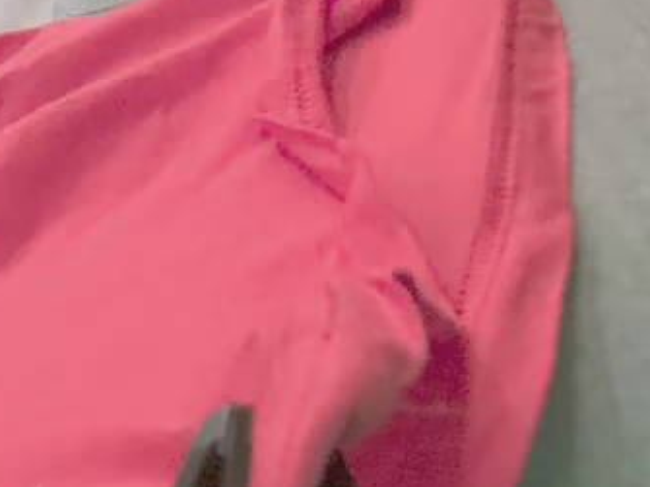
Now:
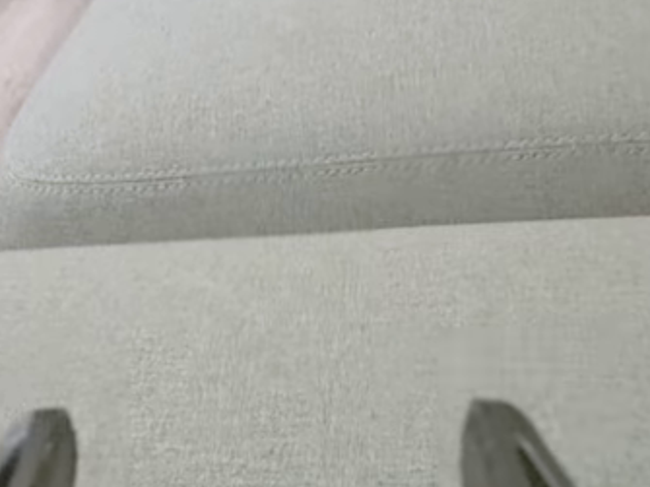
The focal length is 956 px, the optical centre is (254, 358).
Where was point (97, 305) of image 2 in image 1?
hidden
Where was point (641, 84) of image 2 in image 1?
out of view
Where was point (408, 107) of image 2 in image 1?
out of view
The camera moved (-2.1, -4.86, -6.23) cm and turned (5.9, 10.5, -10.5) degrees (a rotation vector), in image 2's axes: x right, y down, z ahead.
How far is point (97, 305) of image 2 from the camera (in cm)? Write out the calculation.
Same point in image 1: hidden, so can't triangulate
Depth by eye ≈ 37.8 cm
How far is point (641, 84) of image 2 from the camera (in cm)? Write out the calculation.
Same point in image 1: out of view, so can't triangulate
Depth by eye ≈ 51.2 cm
